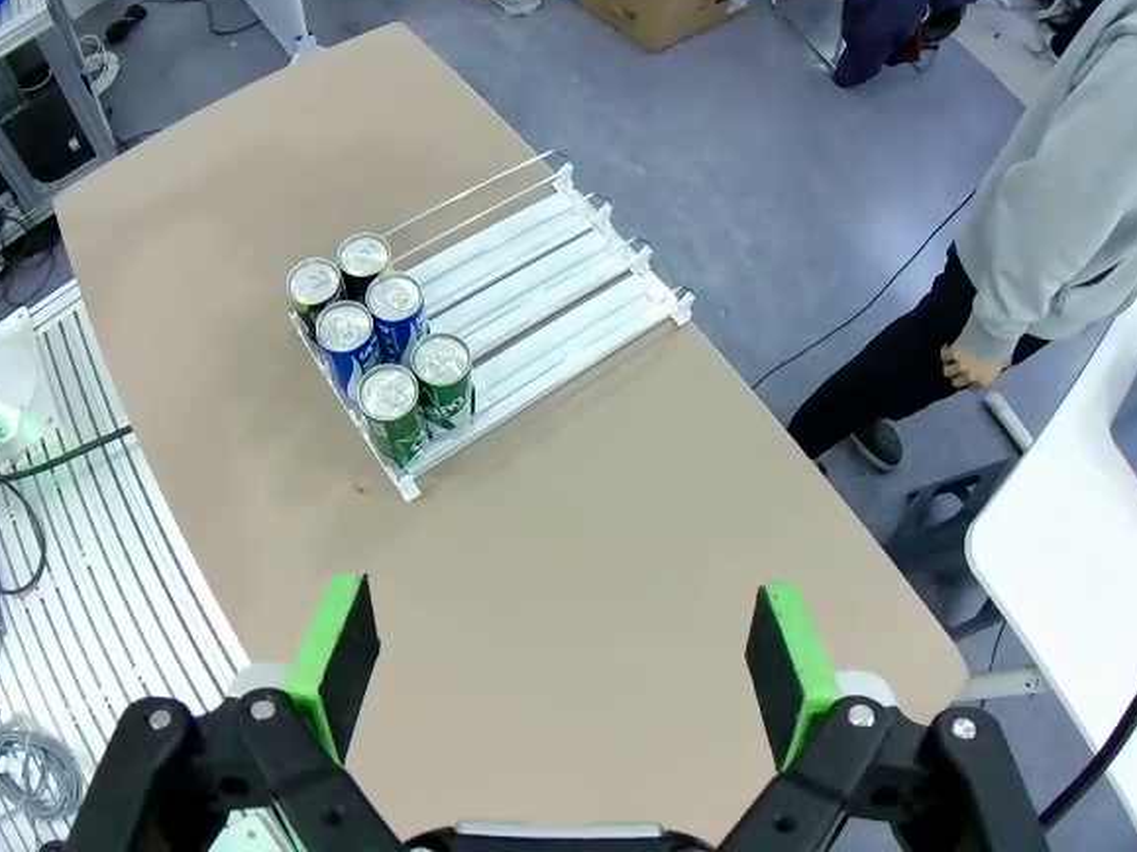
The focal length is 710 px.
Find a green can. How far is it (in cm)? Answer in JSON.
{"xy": [387, 389], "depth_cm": 58.1}
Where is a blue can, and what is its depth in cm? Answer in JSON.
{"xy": [397, 303], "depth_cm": 61.4}
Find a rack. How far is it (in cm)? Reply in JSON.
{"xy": [544, 293], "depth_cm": 78.9}
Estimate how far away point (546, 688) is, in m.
0.626
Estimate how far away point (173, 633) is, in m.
0.734
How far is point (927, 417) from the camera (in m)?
1.799
